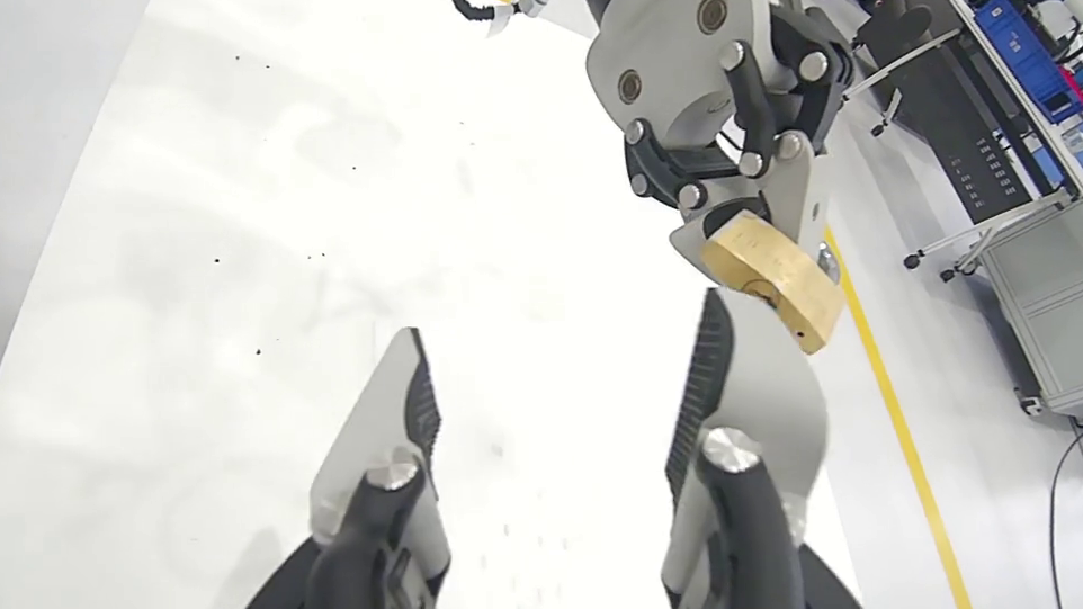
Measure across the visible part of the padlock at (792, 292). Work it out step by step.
Real size ≈ 4.7 cm
Endpoints: (717, 231), (835, 326)
Size in the image = √((835 − 717)² + (326 − 231)²) = 151 px
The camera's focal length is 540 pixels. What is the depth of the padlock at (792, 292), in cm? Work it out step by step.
Depth = focal length × real size ÷ size in the image = 540 × 4.7 ÷ 151 = 16.8 cm
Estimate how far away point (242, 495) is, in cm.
28.0
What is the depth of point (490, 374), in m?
0.376
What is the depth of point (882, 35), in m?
3.295
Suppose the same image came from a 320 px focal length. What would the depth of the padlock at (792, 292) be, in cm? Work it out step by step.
Depth = focal length × real size ÷ size in the image = 320 × 4.7 ÷ 151 = 10.0 cm
